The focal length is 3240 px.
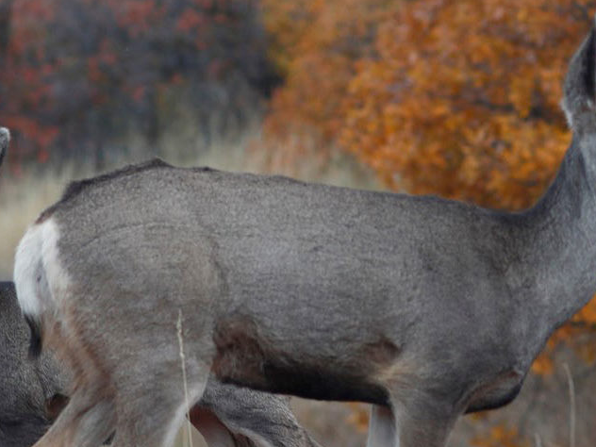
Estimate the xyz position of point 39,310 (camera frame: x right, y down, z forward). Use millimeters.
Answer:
(-810, 273, 10128)

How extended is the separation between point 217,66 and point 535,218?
114 ft

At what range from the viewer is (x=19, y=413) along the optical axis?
39.5 ft

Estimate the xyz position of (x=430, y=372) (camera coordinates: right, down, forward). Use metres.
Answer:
(0.41, 0.46, 9.96)

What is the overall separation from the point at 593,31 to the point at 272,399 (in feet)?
7.72

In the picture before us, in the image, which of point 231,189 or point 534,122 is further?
point 534,122

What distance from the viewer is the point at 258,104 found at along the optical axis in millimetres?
45665

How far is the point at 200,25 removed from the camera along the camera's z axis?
151 feet

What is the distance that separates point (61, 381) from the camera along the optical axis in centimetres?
1177

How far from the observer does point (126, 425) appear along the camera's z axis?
387 inches

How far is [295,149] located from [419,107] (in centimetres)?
1444

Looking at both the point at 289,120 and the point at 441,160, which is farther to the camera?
the point at 289,120

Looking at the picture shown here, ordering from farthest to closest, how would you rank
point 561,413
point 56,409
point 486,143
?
point 561,413 > point 486,143 > point 56,409

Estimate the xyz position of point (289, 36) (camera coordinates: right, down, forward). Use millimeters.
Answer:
(-126, -2629, 45469)

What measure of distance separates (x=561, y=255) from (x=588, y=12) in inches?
455

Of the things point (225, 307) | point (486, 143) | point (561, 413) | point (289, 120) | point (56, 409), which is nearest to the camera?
point (225, 307)

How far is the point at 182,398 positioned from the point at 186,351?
0.56 ft

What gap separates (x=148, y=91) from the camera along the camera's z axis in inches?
1799

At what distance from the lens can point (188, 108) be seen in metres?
44.8

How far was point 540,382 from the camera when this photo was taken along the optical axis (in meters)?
27.2

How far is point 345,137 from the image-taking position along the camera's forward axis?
2537 centimetres

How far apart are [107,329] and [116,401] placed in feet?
0.78

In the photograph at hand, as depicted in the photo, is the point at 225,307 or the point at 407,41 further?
the point at 407,41
